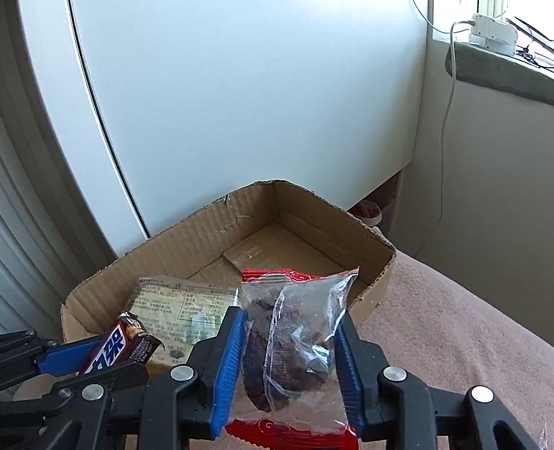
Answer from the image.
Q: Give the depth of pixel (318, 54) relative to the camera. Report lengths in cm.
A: around 33.5 cm
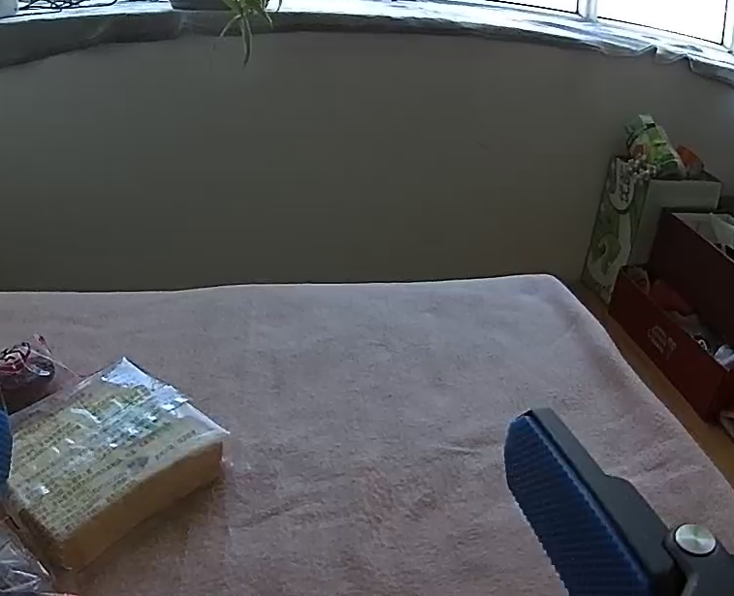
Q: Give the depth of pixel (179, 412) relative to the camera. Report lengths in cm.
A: around 29.3 cm
